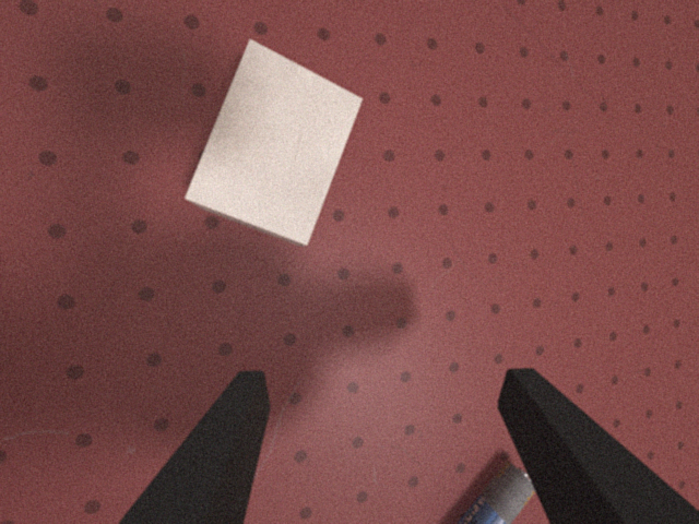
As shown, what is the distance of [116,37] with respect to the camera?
103mm

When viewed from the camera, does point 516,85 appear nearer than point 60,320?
No

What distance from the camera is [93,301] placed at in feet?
0.34

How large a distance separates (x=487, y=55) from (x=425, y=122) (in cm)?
4.6

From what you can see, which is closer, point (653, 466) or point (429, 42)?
point (429, 42)

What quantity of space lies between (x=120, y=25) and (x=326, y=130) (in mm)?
81

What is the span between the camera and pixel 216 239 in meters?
0.11

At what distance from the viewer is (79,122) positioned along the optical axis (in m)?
0.10

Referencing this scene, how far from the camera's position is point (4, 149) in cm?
9.6

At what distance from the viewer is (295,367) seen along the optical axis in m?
0.12

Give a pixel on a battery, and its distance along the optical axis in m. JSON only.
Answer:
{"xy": [501, 498], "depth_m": 0.132}

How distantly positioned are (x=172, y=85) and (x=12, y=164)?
2.21 inches

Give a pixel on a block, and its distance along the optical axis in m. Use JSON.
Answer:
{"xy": [274, 146], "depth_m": 0.094}

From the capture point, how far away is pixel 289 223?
0.10 m

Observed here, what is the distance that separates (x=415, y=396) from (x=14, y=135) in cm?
17.4

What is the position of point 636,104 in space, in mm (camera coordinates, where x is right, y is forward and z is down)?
(153, 160, -84)

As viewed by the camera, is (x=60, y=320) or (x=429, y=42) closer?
(x=60, y=320)

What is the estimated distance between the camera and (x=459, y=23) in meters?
0.13

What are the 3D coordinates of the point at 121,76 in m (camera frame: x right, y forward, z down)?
(-0.079, 0.103, -0.064)
